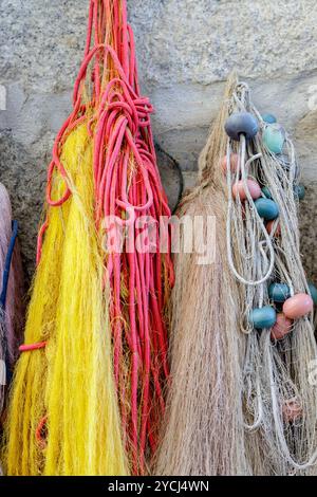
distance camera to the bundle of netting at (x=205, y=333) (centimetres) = 242
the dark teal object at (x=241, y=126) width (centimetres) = 7
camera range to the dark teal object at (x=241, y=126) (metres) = 2.58
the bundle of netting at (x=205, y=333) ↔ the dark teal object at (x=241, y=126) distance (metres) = 0.49
